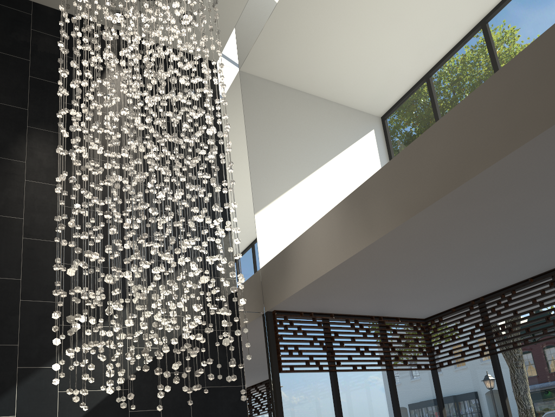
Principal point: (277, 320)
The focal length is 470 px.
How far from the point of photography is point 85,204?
2.99 meters

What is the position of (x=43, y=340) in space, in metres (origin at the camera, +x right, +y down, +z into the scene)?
(-1.91, 0.16, 3.82)

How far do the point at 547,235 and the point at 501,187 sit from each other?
3.78 ft

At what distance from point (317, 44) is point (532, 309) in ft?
12.7

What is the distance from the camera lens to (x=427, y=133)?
3.06 meters

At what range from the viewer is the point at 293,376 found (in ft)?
16.0

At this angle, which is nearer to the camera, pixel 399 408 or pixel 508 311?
pixel 508 311

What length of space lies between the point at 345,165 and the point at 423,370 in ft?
9.36

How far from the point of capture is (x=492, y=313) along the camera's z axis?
16.8 feet

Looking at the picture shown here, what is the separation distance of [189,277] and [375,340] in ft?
7.69

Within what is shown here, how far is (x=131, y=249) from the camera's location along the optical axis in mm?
4416

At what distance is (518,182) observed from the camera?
285 cm

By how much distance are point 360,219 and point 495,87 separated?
126 centimetres

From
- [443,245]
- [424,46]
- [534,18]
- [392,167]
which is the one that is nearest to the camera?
[392,167]

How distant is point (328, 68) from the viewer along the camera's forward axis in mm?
5892

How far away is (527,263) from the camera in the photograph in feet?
14.2

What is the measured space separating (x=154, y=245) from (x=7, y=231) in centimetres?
201

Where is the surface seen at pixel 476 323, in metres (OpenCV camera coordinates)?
(2.25, 0.03, 5.28)

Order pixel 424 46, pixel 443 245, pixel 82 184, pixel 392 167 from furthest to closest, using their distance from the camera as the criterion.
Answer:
pixel 424 46, pixel 82 184, pixel 443 245, pixel 392 167

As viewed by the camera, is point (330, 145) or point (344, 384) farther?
point (330, 145)

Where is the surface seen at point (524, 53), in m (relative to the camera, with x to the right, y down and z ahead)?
(1.32, -1.42, 2.49)

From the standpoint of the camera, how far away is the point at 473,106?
9.04ft

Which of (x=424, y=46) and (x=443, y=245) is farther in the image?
(x=424, y=46)
